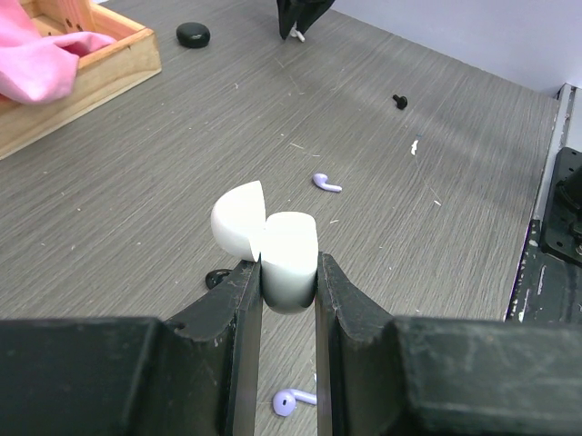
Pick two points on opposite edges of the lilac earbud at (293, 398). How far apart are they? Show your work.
Real size: about 2.6 cm
Endpoints: (274, 407), (308, 393)
Size in pixels = sqrt((308 - 274)^2 + (407 - 393)^2) = 37 px
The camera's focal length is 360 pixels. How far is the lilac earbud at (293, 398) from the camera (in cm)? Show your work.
Depth = focal length * real size / size in pixels = 360 * 2.6 / 37 = 25.3 cm
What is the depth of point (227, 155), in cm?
39.4
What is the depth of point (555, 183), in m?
0.422
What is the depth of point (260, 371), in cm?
26.0
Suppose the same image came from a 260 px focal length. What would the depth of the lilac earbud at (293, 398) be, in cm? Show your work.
Depth = focal length * real size / size in pixels = 260 * 2.6 / 37 = 18.3 cm
